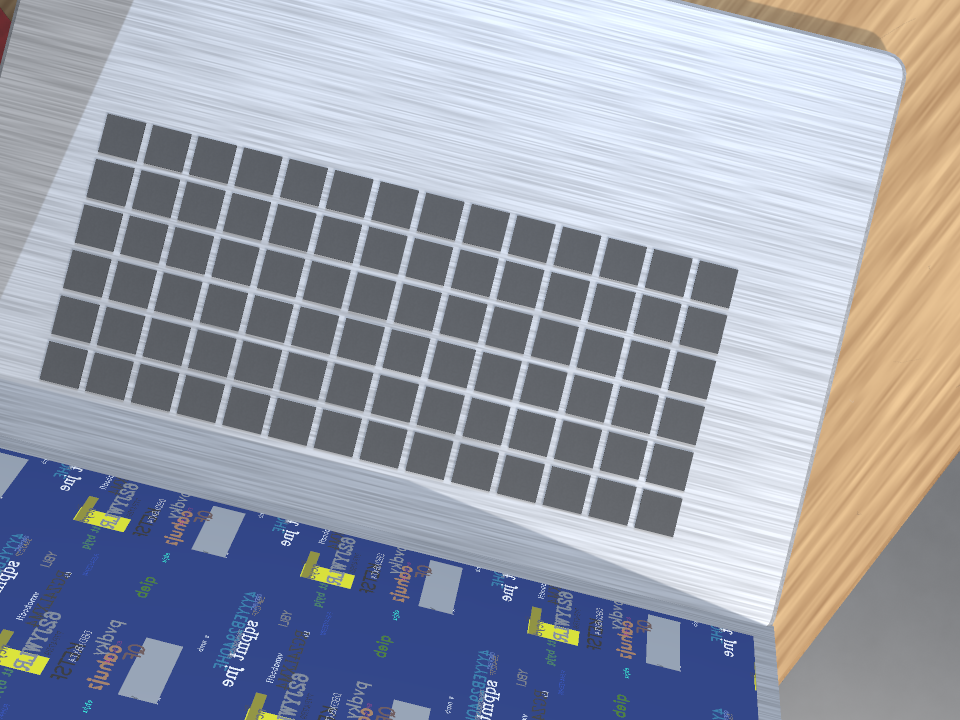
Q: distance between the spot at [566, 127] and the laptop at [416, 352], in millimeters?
approximately 110 millimeters
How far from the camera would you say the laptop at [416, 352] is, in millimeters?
approximately 655 millimeters
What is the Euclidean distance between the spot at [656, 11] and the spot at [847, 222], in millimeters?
approximately 115 millimeters
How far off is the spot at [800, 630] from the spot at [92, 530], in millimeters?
approximately 287 millimeters
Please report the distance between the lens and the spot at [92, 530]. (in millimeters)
approximately 611 millimeters
